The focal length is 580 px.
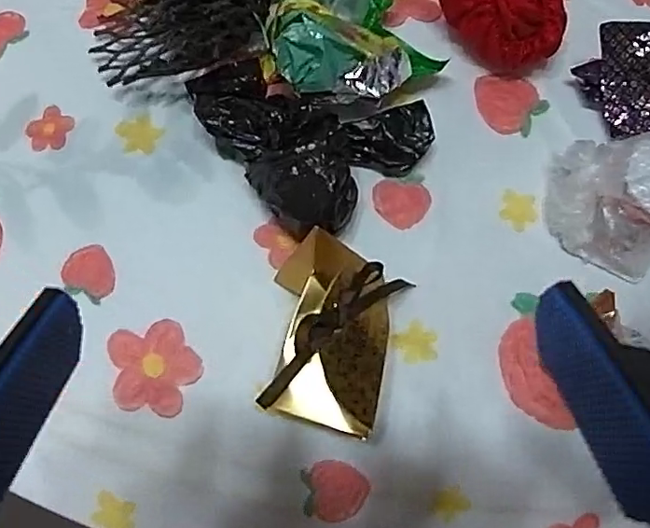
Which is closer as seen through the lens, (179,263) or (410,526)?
(410,526)

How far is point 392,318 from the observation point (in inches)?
12.24

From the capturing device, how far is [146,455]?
0.285 meters

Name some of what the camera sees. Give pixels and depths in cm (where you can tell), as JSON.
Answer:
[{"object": "black plastic mesh", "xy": [183, 16]}, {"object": "dark ribbon", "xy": [322, 331], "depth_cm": 25.8}, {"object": "purple sequined wrapper", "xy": [630, 81], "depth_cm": 33.1}, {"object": "red fabric rosette", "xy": [504, 6], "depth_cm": 30.1}, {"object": "crumpled black plastic bag", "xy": [313, 151], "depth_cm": 28.5}]

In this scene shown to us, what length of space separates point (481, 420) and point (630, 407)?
0.735ft

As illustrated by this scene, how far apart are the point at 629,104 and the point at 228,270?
278 mm

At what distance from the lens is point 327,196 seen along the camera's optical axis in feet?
0.935

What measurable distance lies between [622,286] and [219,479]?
0.834ft

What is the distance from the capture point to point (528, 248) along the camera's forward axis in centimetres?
32.4

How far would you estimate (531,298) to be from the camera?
1.034 feet

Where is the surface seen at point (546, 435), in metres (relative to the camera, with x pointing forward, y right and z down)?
(0.293, 0.121, 0.100)

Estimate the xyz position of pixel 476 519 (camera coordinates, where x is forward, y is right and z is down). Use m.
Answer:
(0.280, 0.080, 0.141)

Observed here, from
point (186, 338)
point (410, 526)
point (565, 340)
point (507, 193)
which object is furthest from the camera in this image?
point (507, 193)

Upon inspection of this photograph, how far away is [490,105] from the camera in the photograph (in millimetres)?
351

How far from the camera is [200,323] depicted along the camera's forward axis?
0.307 m

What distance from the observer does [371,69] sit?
312 millimetres

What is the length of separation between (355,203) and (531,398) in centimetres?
14.7
